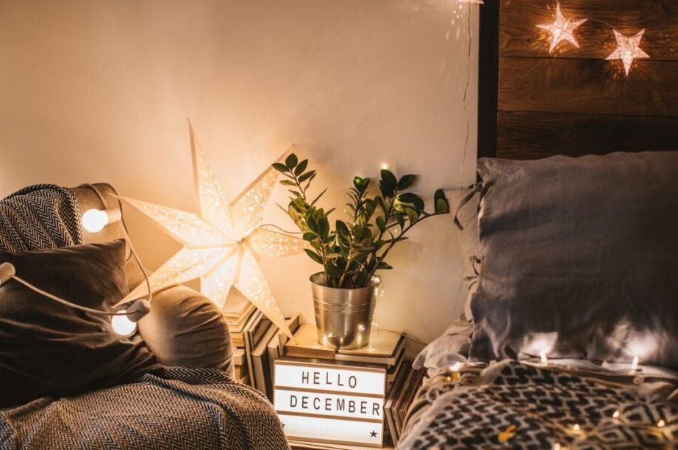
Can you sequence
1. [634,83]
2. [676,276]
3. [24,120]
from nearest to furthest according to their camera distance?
1. [676,276]
2. [634,83]
3. [24,120]

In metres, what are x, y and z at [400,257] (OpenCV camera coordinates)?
(0.21, 0.11, 2.27)

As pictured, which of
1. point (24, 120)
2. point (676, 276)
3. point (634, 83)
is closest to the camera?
point (676, 276)

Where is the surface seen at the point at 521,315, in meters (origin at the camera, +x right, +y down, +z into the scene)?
(0.42, 0.21, 1.57)

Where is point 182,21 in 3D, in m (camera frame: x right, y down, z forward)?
(-0.52, -0.68, 2.26)

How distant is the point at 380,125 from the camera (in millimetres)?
2191

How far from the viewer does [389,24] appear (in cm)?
212

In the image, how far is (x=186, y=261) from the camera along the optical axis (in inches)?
80.1

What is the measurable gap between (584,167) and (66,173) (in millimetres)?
1782

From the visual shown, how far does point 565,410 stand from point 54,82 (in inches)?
78.6

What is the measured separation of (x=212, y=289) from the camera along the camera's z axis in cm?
207

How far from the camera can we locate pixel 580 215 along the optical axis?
5.25 ft

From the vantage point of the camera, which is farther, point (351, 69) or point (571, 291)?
point (351, 69)

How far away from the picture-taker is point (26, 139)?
2449 millimetres

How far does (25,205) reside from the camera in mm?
1926

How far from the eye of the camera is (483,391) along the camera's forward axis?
4.66 feet

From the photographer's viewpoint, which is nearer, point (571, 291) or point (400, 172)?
point (571, 291)

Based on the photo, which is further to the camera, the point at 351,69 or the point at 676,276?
the point at 351,69

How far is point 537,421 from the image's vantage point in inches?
50.5

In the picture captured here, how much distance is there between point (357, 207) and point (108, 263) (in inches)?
30.9

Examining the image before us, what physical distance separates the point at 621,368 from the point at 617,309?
132 millimetres

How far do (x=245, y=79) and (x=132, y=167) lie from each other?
1.75ft

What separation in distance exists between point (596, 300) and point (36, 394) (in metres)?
1.33
